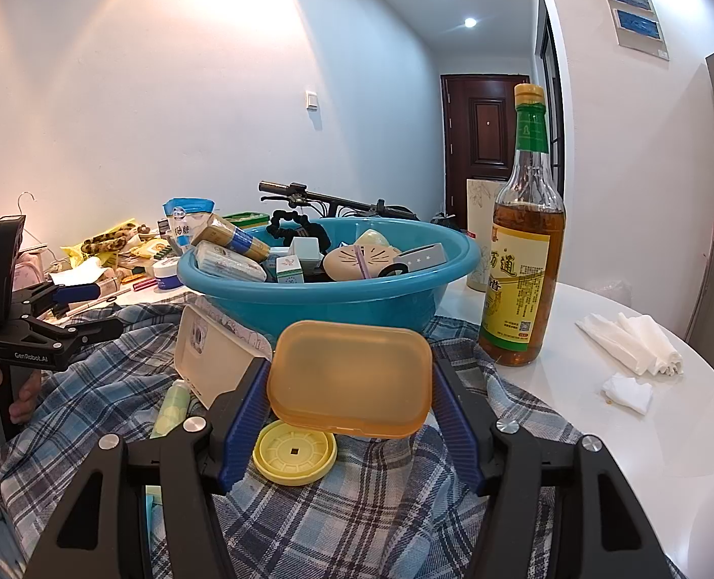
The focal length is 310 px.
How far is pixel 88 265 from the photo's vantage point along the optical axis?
0.51 meters

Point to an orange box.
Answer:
(349, 381)

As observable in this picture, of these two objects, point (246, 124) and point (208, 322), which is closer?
point (208, 322)

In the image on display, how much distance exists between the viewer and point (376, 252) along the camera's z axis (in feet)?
1.10

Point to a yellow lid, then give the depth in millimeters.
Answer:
[296, 452], 192 millimeters

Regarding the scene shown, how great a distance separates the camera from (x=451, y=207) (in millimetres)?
3994

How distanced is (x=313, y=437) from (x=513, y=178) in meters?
0.27

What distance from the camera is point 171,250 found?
63.4cm

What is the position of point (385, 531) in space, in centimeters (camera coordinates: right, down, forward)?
(1.8, 13.8, 13.8)

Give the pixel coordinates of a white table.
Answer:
(653, 452)

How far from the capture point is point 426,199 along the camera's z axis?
3.27m

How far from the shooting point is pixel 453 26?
2.26m

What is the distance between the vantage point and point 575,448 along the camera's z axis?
2.50 inches

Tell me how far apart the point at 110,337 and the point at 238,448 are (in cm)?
20.1

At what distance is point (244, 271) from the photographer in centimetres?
31.2

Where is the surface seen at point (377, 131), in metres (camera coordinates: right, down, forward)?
(0.151, -1.123, 2.012)

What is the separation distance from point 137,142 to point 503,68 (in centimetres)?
407.0

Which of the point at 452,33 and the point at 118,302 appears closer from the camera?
the point at 118,302

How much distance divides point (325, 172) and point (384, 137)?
33.35 inches

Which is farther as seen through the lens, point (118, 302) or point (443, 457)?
point (118, 302)
